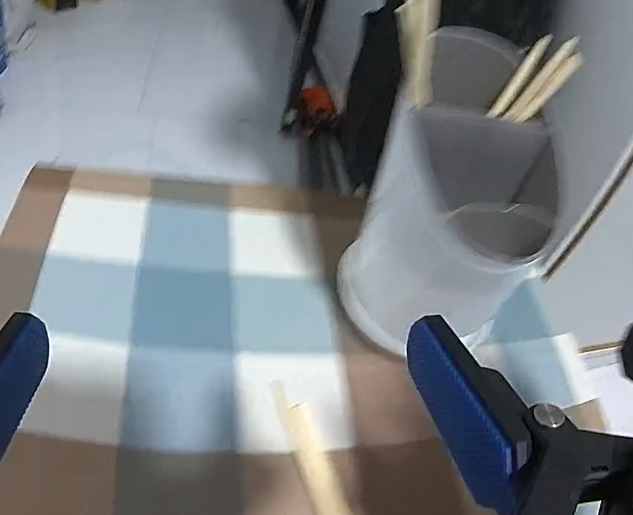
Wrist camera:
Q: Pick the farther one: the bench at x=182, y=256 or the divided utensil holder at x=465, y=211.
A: bench
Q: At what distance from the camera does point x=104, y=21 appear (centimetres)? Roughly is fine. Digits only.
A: 137
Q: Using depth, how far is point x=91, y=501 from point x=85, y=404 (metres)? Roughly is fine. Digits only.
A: 0.05
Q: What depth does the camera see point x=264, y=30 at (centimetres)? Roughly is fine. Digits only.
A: 160
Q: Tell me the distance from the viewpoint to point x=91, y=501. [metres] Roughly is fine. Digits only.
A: 0.18
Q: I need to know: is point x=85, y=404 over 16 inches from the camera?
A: No.
